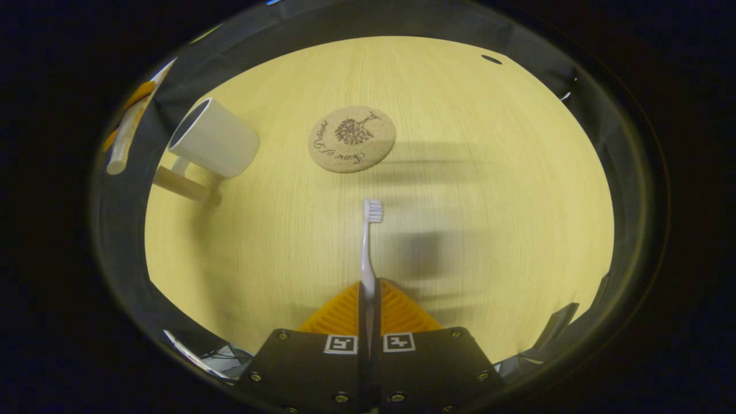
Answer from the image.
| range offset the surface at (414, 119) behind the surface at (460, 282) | 0.031m |
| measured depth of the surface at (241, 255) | 0.208m |
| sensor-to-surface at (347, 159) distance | 0.195m |
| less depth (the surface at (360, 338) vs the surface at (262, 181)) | the surface at (360, 338) |
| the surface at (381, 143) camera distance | 0.193m |
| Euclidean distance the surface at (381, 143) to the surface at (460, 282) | 0.187m |
